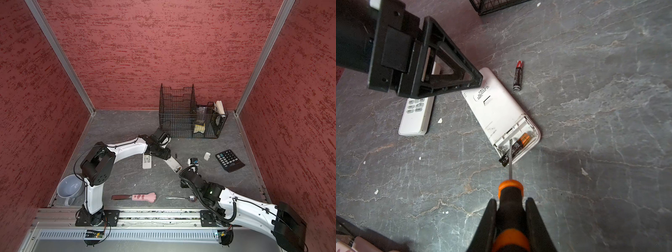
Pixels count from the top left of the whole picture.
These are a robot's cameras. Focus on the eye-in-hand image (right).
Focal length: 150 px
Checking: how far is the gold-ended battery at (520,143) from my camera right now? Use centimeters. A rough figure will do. About 17 cm
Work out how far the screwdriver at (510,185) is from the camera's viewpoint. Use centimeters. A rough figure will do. About 9 cm
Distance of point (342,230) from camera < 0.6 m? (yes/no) Yes
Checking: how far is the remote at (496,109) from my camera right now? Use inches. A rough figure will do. About 7 in
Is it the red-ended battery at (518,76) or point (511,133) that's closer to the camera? Point (511,133)
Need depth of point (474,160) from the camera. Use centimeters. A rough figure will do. About 20 cm
